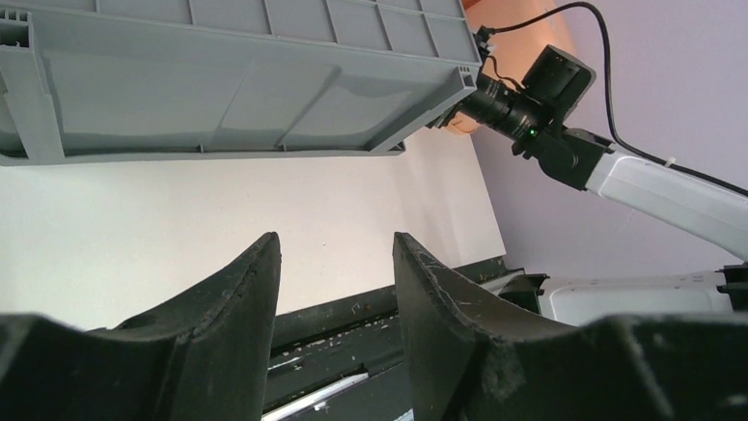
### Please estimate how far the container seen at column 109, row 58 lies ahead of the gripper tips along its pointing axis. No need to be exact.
about 14 centimetres

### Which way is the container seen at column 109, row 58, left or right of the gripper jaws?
left

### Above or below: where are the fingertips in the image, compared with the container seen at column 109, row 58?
below

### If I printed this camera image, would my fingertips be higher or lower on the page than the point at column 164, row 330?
higher

